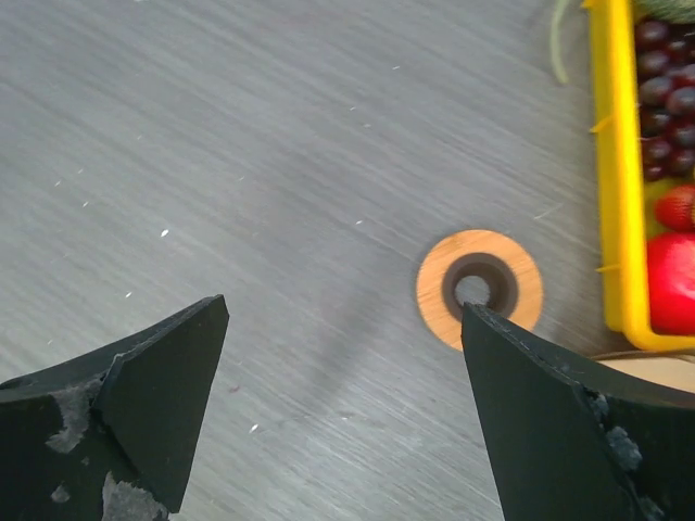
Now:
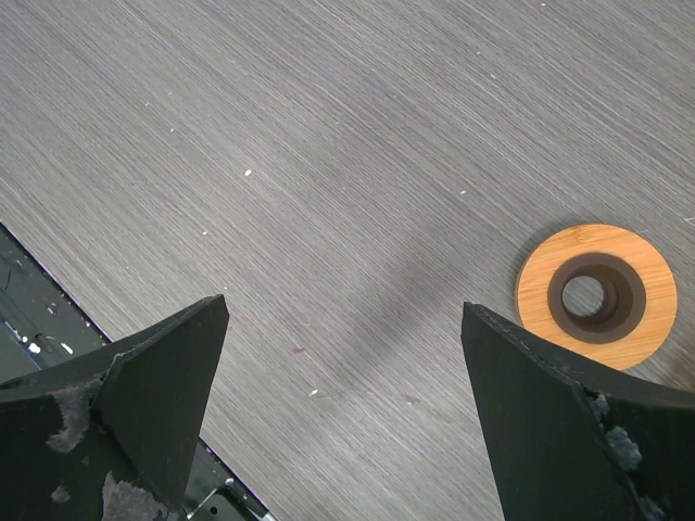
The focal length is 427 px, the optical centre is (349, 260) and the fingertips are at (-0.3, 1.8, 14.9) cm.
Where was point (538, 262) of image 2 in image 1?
[429, 268]
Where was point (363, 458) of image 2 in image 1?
[311, 482]
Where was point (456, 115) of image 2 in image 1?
[343, 160]
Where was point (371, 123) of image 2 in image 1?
[272, 175]
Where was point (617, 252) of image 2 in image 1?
[488, 250]
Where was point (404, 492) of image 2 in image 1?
[354, 506]
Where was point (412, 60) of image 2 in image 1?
[298, 120]
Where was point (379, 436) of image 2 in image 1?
[322, 457]
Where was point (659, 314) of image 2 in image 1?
[530, 294]
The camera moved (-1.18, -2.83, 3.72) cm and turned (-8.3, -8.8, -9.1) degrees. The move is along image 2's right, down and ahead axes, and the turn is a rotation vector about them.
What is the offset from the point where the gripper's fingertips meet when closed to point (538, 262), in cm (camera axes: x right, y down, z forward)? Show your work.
Match in image 1: (429, 268)
Lens distortion: small
With the camera's turn undone = (429, 268) rotated by (8.3, 8.8, 9.1) degrees = (503, 224)
Shift in y = 224 - 262 = -38 px
Pixels from centre = 224 - 260 = -36 px
Depth = (focal length × move down - pixels from centre × move ahead) / shift = (427 × (-2.83) - (-36) × 3.72) / (-38) = (-1208.41 - (-133.92)) / (-38) = -1074.49 / (-38) = 28.3 cm
Right of the camera = (x - centre x) × depth / focal length = (538 - 349) × 28.3 / 427 = 12.5 cm
Down from the camera = (y - centre y) × depth / focal length = (262 - 260) × 28.3 / 427 = 0.1 cm
Offset = (right, down, depth) - fingertips = (12.5, 0.1, 28.3) - (-0.3, 1.8, 14.9) = (12.8, -1.7, 13.4) cm
Is that point where the fingertips would close? no
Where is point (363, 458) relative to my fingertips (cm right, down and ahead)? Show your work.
Match in image 1: (311, 482)
Lens distortion: small
With the camera's turn undone = (311, 482) rotated by (8.3, 8.8, 9.1) degrees = (349, 404)
Shift in y = 404 - 458 = -54 px
Pixels from centre = 404 - 260 = 144 px
Depth = (focal length × move down - pixels from centre × move ahead) / shift = (427 × (-2.83) - 144 × 3.72) / (-54) = (-1208.41 - 535.68) / (-54) = -1744.09 / (-54) = 32.3 cm
Right of the camera ≈ 1.1 cm
Down from the camera ≈ 15.2 cm
Offset = (right, down, depth) - fingertips = (1.1, 15.2, 32.3) - (-0.3, 1.8, 14.9) = (1.4, 13.4, 17.4) cm
Is that point where the fingertips would close? no
